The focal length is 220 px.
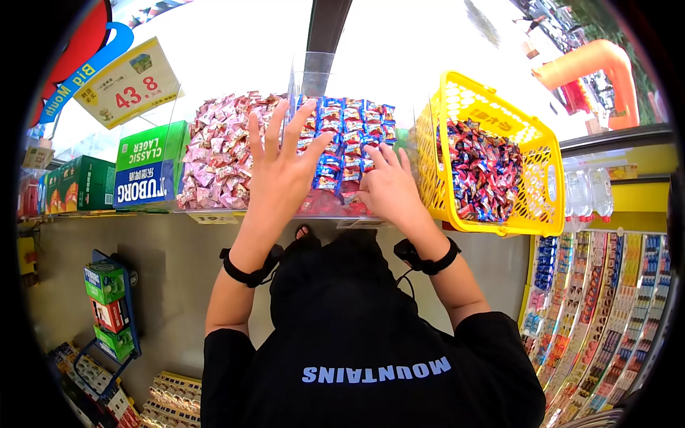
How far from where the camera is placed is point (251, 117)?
0.23 metres

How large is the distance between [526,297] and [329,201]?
3117 millimetres

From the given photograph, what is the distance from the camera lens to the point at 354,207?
19.11 inches

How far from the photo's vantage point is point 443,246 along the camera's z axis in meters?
0.33

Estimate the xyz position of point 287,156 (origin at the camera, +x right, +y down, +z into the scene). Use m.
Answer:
(-0.076, -0.079, 0.246)

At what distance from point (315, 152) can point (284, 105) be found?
0.07 meters

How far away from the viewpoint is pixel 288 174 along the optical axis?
25.5 cm

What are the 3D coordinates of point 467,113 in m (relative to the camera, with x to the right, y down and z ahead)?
(0.288, -0.266, 0.433)

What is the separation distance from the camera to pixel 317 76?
1.376 ft

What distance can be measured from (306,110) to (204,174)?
0.906 ft

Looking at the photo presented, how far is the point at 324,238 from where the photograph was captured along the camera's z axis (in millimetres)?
1537

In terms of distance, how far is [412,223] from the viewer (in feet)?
1.02

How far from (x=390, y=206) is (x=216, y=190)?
0.33 meters

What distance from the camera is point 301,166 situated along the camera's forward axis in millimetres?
258

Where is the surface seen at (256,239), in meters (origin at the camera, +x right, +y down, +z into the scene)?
(-0.122, 0.022, 0.265)

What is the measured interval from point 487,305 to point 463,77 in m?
0.43

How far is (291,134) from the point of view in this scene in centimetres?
23.5
